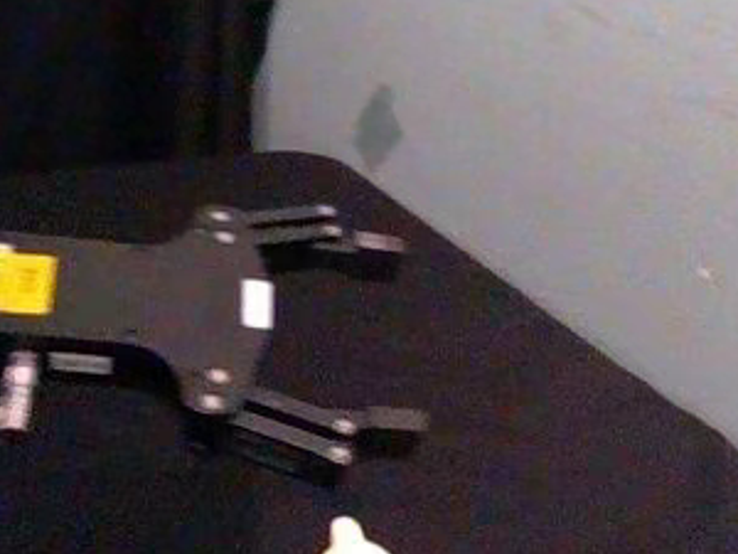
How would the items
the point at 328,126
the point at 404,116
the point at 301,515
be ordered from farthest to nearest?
1. the point at 328,126
2. the point at 404,116
3. the point at 301,515

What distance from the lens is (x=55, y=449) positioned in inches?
17.48

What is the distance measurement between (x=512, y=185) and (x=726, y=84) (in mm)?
178

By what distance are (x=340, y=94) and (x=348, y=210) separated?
0.440 ft

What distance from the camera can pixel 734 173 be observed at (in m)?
0.492

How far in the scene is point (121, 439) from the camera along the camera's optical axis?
45.8 cm

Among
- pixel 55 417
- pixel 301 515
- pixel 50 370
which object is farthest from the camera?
pixel 55 417

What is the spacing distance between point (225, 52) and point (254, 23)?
40 mm

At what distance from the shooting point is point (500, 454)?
0.481 metres

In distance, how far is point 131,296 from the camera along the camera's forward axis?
1.017ft

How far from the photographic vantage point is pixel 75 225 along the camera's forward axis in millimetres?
676

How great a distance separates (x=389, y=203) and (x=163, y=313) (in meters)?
0.467

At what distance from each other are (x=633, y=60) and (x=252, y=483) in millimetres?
306

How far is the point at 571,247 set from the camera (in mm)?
604

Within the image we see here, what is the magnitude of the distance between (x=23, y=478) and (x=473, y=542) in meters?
0.201

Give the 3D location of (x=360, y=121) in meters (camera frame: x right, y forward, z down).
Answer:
(-0.008, 0.804, -0.128)

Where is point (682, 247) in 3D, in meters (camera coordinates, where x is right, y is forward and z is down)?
(0.166, 0.526, -0.016)

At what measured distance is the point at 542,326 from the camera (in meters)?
0.601

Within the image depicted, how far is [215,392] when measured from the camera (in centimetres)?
29.2

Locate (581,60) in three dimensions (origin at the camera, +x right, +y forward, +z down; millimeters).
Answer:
(123, 572, -126)

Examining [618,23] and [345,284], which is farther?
[345,284]

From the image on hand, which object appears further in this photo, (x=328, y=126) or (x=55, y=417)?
(x=328, y=126)

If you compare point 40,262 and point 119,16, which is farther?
point 119,16
